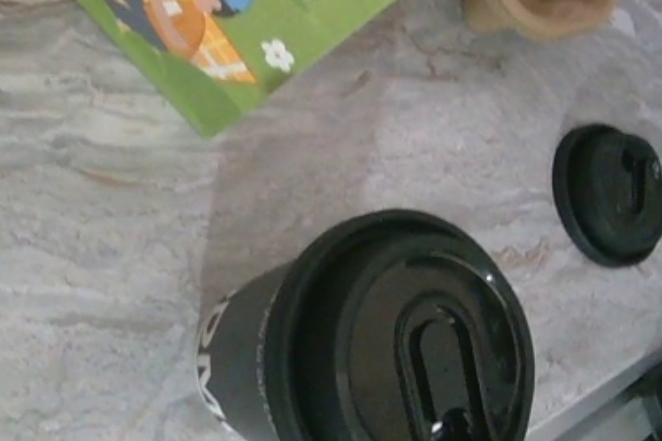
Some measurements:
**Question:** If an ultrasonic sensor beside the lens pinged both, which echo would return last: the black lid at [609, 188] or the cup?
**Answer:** the black lid

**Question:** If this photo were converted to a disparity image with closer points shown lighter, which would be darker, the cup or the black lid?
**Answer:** the black lid

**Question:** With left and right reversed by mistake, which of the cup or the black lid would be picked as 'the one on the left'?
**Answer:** the black lid

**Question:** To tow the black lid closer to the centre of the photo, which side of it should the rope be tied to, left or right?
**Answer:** left

